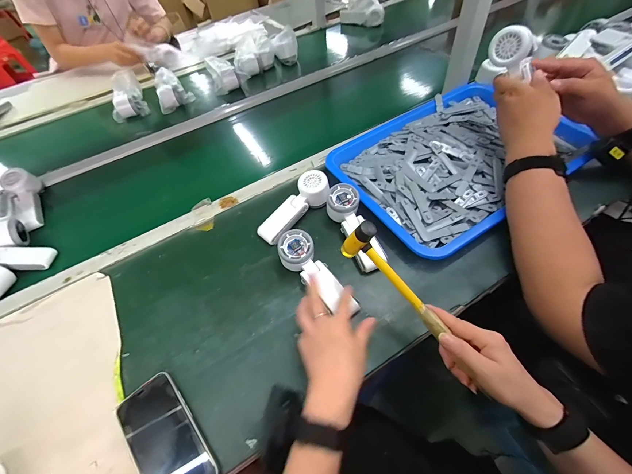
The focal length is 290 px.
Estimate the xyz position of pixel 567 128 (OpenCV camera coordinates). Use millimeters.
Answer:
(508, -219, 593)

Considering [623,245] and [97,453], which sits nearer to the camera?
[97,453]

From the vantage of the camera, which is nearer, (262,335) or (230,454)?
(230,454)

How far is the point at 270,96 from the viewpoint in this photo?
0.932m

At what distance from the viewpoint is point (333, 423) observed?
29.6 centimetres

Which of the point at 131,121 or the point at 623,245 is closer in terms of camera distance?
the point at 623,245

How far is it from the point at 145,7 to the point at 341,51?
83.1cm

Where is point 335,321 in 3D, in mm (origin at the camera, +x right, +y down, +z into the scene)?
(25, 108, 373)

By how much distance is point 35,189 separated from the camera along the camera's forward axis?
69.0cm

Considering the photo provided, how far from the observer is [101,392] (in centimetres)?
42.4

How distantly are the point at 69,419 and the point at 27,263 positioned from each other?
0.318 m

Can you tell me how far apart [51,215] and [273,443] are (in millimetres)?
710

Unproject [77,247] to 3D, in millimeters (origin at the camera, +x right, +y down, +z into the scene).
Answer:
(-513, 22, 631)

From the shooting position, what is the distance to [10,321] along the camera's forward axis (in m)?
0.496

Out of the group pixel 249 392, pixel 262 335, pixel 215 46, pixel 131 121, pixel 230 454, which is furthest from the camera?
pixel 215 46

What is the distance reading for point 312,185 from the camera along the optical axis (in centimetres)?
55.8

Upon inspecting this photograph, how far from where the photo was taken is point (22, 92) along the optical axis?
107.7cm

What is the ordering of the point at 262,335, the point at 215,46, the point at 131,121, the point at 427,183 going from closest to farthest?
the point at 262,335, the point at 427,183, the point at 131,121, the point at 215,46

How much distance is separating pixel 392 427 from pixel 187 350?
36.5cm

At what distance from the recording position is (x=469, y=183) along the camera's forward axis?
54.4cm

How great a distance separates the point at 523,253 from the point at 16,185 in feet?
3.360

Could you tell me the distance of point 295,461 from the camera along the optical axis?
0.952 ft

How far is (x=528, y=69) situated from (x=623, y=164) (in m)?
0.256
